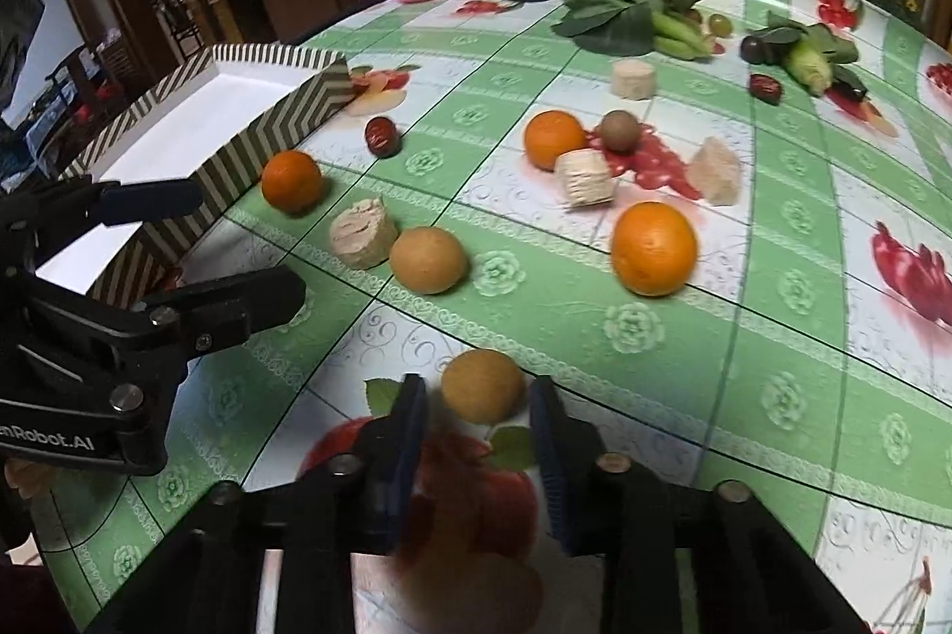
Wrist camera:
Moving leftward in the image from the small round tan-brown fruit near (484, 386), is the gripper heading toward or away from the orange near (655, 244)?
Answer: Away from
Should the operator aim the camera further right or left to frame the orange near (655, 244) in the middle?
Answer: Right
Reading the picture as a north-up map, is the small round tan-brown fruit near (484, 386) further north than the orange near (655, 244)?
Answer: No
